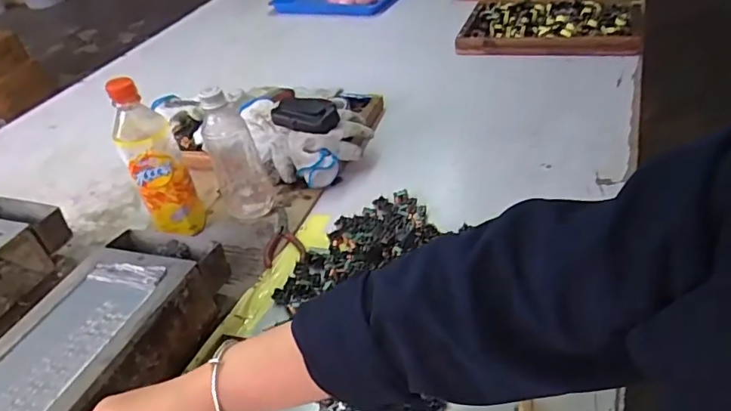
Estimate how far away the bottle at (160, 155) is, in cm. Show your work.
Edges: (117, 77), (192, 236)
True size ≈ 22.7 cm
Apparent size = √((192 − 117)² + (236 − 77)²) = 176 px
Focal length ≈ 530 px
Depth = focal length × true size ÷ apparent size = 530 × 22.7 ÷ 176 = 68.4 cm
